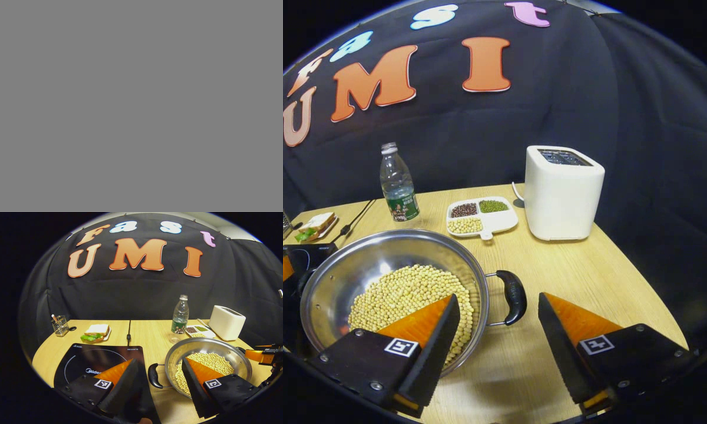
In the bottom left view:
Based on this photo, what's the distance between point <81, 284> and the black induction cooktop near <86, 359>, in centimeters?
61.9 centimeters

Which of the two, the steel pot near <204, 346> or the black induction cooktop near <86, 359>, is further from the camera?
the steel pot

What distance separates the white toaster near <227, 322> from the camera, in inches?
13.2 inches

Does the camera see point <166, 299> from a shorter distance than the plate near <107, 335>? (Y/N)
N

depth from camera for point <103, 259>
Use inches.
19.7 inches

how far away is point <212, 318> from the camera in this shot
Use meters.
0.481 meters

